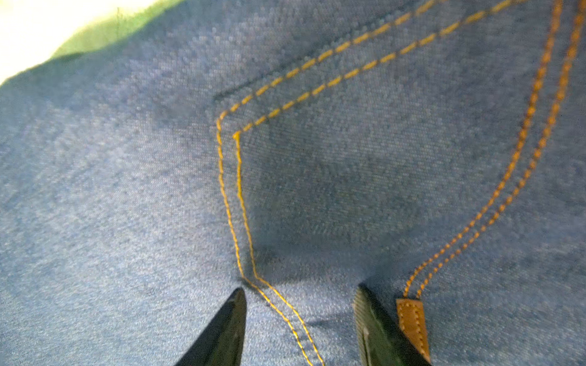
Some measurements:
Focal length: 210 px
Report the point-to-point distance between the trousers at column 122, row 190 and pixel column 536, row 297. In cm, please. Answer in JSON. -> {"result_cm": 15.7}
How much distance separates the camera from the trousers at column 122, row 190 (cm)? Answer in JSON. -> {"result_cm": 8.4}
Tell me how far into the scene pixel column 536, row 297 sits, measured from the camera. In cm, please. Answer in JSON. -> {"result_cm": 7.1}
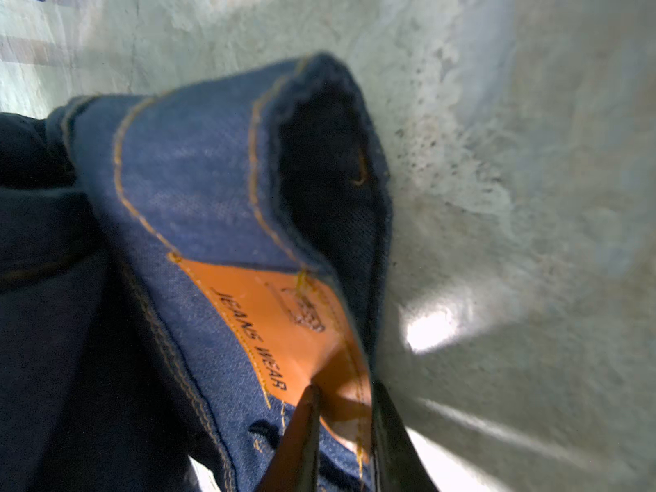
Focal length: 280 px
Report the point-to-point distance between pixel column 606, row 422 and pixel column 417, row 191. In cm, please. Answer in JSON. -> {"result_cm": 5.9}
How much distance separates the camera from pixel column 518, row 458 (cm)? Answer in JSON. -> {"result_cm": 6.9}
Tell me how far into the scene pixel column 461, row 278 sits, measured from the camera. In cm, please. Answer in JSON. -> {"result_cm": 6.4}
